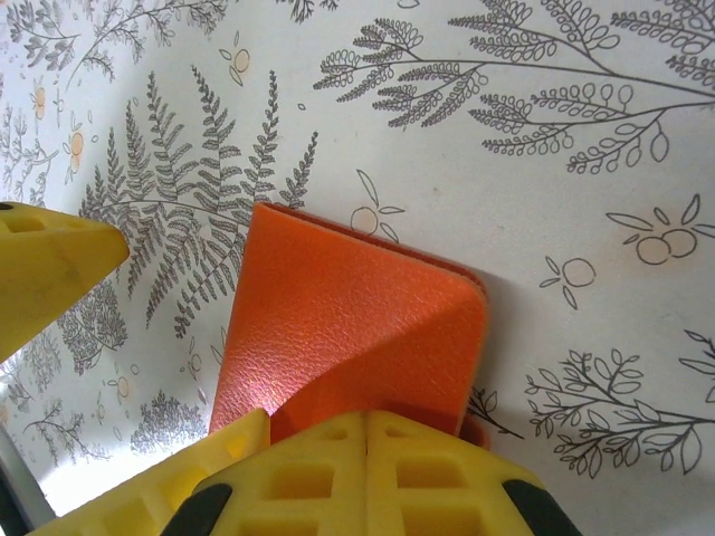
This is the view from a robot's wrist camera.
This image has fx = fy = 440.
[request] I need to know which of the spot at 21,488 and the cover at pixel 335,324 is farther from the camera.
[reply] The spot at 21,488
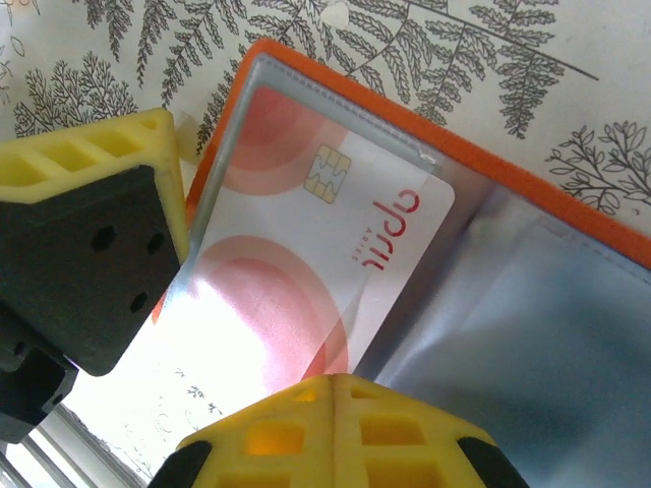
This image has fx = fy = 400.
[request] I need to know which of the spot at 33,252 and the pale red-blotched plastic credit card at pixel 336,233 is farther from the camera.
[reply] The pale red-blotched plastic credit card at pixel 336,233
